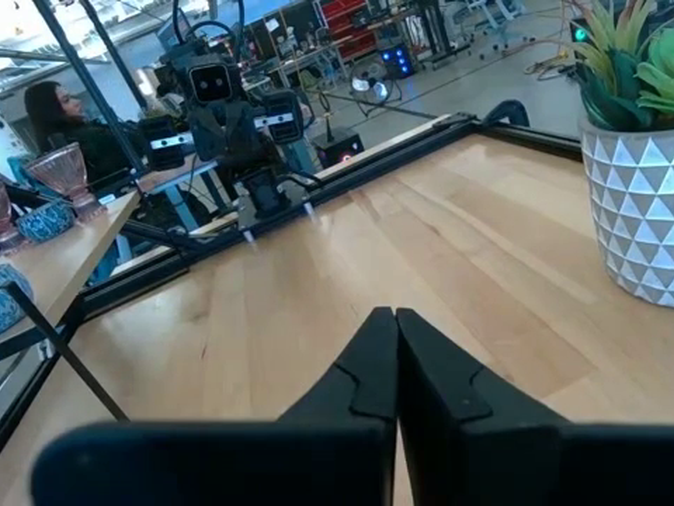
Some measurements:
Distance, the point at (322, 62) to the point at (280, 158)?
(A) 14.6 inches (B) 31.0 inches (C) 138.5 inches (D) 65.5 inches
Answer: C
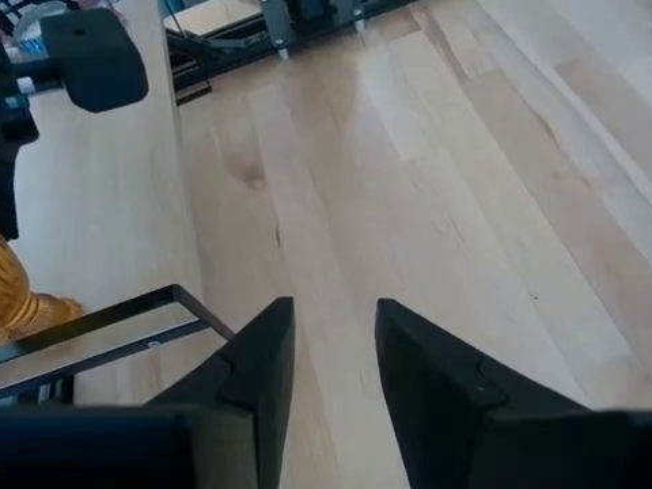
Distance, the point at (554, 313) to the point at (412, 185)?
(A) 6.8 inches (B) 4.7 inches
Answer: A
